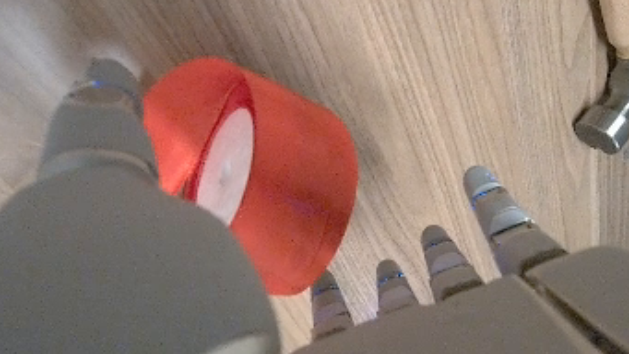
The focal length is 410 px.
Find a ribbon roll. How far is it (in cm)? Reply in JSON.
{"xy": [255, 150], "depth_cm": 14.1}
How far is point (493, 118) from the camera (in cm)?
29.3
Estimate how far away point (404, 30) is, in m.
0.229
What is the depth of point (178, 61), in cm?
18.2
